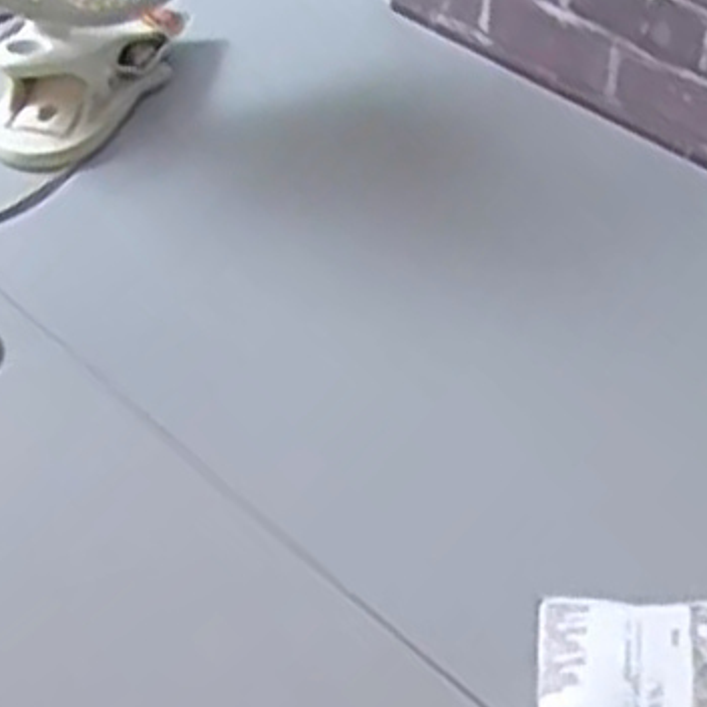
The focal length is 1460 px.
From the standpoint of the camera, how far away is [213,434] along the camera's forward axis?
1085mm

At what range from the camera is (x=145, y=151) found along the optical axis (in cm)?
97.8

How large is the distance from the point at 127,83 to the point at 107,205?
0.284 ft

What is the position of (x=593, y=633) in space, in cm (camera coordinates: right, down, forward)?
(10.9, 12.8, 67.8)

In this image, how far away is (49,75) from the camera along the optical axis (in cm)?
95.5

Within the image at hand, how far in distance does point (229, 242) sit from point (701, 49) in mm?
343

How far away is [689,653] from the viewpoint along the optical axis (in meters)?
0.65

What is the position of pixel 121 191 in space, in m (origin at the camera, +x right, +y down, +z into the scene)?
(-0.157, -0.109, 0.979)

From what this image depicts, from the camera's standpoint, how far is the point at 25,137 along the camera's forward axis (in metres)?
0.97

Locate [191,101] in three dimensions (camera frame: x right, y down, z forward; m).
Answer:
(-0.110, -0.171, 0.984)

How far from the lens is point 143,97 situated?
997 mm

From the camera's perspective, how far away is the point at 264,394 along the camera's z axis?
3.566 feet

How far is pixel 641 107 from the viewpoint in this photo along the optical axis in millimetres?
987

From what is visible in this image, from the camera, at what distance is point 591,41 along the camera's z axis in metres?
0.98
